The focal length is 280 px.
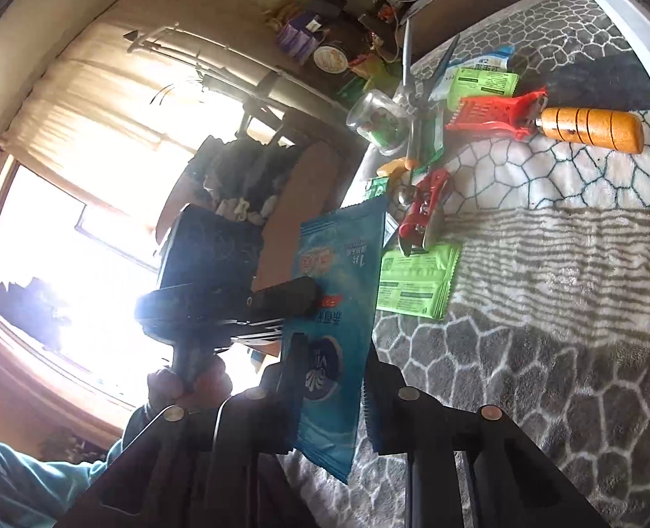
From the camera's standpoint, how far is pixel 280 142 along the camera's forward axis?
1117 millimetres

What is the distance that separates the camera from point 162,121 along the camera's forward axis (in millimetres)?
1322

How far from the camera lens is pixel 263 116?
1.159 meters

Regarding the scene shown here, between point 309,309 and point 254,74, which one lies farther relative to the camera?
point 254,74

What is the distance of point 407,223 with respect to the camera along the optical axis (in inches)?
10.03

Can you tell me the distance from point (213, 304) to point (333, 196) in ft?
2.919

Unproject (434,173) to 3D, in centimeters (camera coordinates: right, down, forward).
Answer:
(12.0, -10.0, 27.6)

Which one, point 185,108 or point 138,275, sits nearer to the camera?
point 185,108

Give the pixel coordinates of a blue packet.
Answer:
[337,293]

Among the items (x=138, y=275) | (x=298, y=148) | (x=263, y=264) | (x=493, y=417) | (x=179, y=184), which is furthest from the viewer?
(x=138, y=275)

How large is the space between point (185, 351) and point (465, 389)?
20.2 cm

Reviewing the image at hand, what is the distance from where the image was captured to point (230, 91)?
4.010 ft

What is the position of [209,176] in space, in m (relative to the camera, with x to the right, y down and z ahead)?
(-0.487, -0.368, 1.053)

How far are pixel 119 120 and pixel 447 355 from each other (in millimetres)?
1951

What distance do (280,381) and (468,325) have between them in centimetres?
15.2

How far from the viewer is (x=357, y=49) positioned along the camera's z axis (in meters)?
1.359

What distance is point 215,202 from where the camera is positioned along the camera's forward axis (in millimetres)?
1150

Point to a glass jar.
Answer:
(377, 123)

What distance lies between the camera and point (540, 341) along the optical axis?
0.125m
